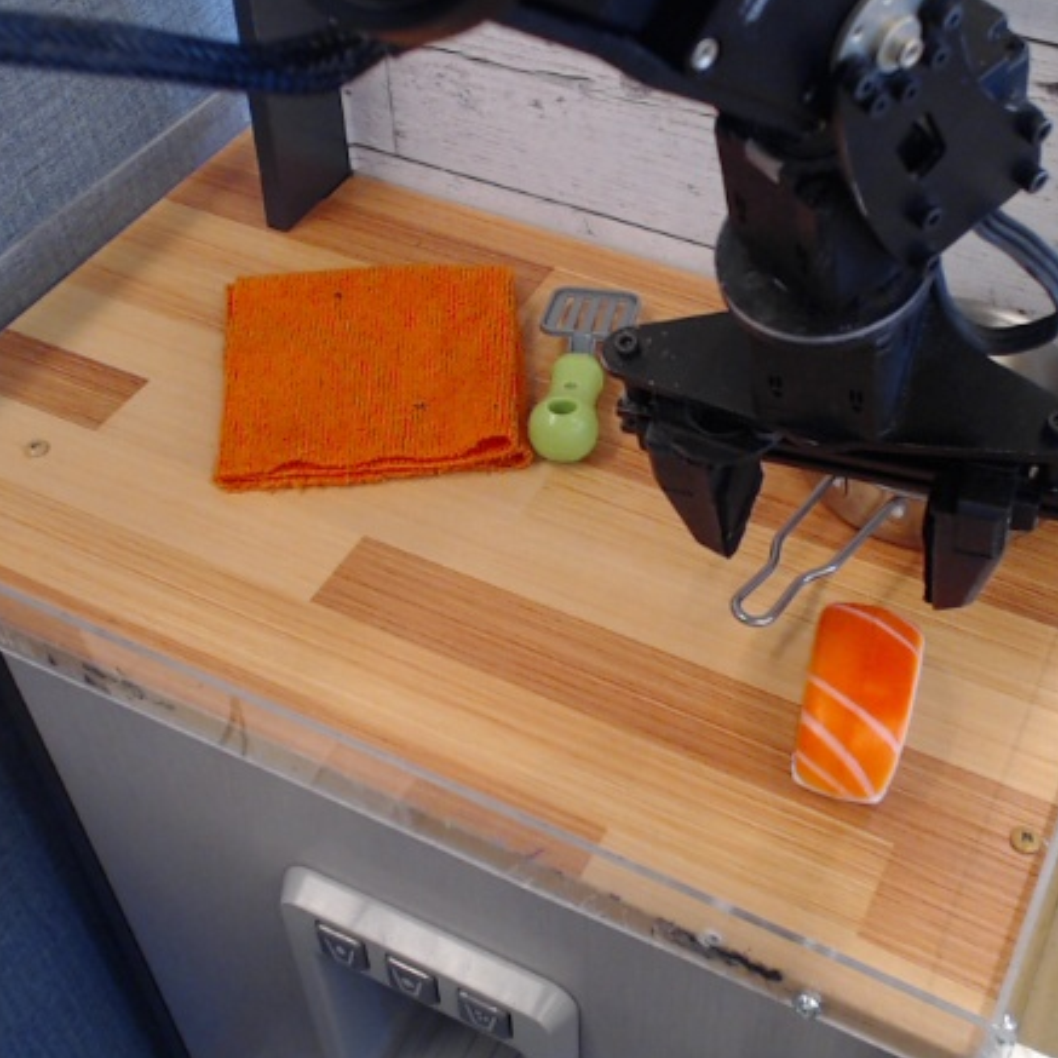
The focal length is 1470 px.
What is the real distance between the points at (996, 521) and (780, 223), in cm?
8.9
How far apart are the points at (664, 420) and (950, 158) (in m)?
0.11
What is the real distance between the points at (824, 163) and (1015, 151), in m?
0.04
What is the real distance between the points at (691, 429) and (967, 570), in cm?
6.8
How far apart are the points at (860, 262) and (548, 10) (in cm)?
9.2
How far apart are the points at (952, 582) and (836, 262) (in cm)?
11.1
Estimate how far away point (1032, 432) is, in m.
0.29
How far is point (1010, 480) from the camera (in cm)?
30.1
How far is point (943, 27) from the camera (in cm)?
20.6
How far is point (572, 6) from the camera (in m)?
0.17
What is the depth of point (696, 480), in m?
0.33
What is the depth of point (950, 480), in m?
0.31
